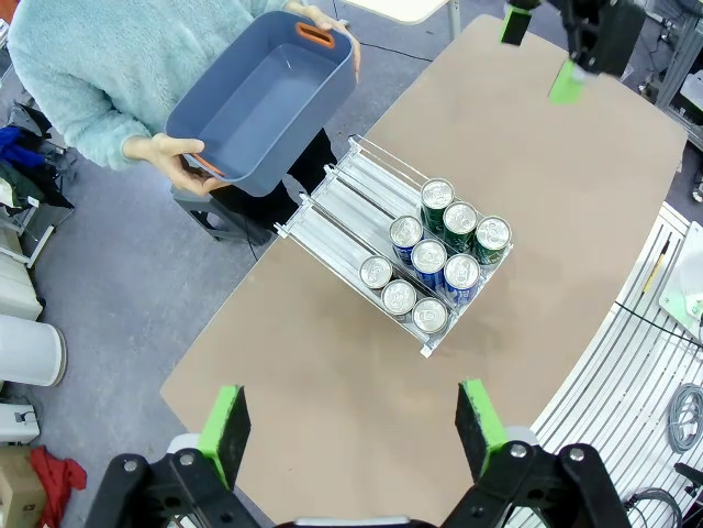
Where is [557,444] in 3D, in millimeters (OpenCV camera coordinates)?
(418, 363, 676)

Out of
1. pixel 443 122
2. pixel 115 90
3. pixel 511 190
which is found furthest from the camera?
pixel 443 122

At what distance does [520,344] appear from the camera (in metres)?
0.63

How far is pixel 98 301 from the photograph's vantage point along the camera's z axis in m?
1.94

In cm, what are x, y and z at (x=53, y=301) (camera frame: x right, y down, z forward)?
(-193.8, 22.7, 203.3)

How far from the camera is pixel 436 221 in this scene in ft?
1.99

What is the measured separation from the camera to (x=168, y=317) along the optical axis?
181.0cm

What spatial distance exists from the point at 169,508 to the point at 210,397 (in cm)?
71.5

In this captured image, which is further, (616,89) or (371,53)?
(371,53)

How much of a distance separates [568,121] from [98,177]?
8.716ft

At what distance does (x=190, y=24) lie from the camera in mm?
539

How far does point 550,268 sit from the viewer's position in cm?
65.0

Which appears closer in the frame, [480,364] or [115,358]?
[480,364]

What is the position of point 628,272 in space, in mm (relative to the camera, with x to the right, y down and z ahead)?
(513, 10, 611)

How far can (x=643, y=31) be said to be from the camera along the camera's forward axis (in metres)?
1.68

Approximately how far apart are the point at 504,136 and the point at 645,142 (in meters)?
0.33

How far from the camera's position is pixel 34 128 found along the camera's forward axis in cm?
176.8

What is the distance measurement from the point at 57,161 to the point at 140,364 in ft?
5.15

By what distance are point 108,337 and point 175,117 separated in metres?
1.79

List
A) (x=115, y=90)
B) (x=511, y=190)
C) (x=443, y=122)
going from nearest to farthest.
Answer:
(x=115, y=90) → (x=511, y=190) → (x=443, y=122)

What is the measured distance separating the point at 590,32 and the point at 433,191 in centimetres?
38.8

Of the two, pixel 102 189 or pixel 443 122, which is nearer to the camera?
pixel 443 122

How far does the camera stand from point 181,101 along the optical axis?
1.810ft
